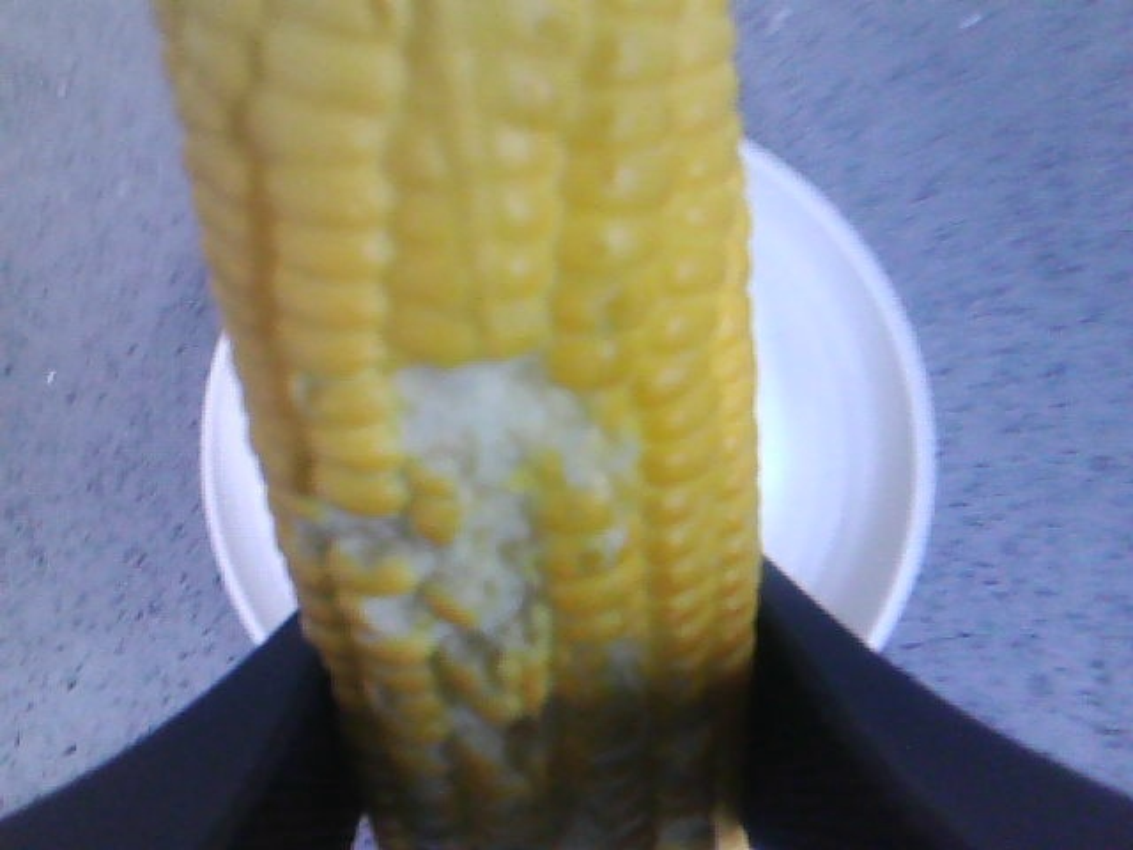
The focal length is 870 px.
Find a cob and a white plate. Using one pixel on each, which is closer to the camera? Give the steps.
Cob: at (498, 408), depth: about 7.1 cm
White plate: at (850, 427), depth: about 23.9 cm
Comparison: 7.1 < 23.9
Closer: cob
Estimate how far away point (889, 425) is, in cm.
23.2
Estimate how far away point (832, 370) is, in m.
0.241
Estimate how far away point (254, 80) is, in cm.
6.2
